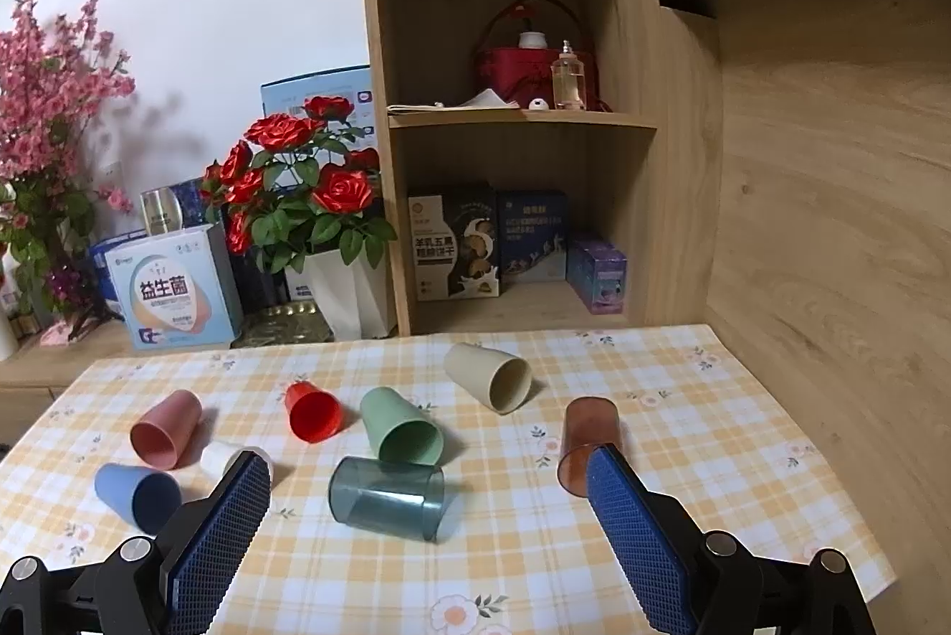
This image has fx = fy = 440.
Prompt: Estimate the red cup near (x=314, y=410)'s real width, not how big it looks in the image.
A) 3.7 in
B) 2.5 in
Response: B)

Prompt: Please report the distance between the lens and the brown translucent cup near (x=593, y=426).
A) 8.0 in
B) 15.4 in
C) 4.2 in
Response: B)

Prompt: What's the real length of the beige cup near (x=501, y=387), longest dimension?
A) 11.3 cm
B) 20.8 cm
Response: A)

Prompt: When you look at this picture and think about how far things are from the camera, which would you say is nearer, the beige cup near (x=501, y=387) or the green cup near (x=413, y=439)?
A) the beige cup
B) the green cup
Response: B)

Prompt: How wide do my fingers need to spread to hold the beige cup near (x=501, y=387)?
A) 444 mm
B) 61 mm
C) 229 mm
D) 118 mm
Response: B)

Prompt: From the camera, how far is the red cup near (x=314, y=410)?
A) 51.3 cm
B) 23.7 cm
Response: A)

